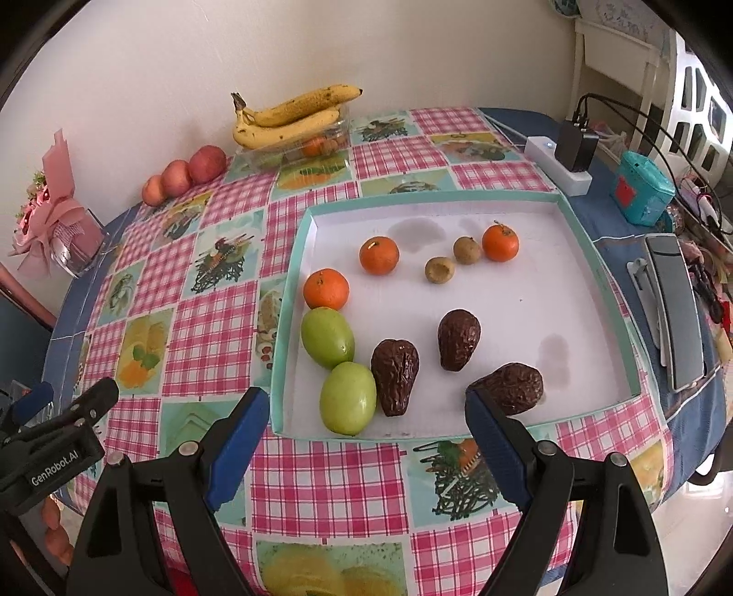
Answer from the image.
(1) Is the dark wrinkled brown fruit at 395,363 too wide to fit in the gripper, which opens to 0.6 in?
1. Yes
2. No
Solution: 1. Yes
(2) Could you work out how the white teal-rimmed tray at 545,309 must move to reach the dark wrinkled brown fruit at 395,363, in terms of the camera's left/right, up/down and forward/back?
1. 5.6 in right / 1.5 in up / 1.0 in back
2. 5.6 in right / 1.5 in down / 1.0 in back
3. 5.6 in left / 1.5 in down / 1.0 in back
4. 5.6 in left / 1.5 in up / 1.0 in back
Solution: 3. 5.6 in left / 1.5 in down / 1.0 in back
